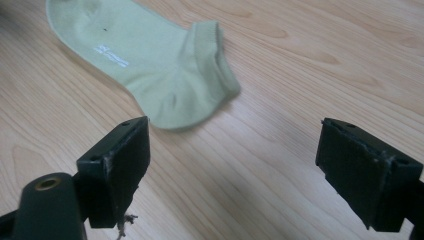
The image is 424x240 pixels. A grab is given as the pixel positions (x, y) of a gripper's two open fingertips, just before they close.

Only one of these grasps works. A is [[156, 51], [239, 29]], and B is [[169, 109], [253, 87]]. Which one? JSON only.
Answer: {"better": "A", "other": "slips"}

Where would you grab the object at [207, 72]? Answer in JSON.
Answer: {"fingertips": [[182, 76], [228, 34]]}

